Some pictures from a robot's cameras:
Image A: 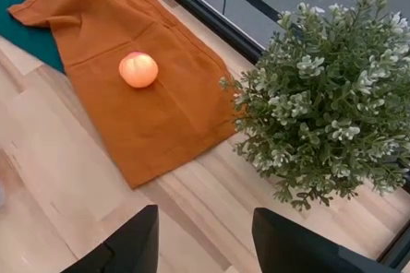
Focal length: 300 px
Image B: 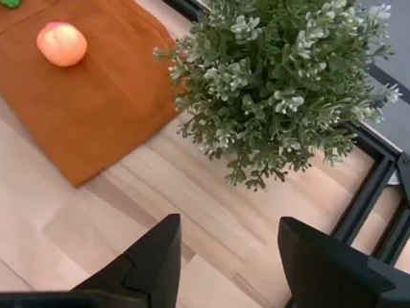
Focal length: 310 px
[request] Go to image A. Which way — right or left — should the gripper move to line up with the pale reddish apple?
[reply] left
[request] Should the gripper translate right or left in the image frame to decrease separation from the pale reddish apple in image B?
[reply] left
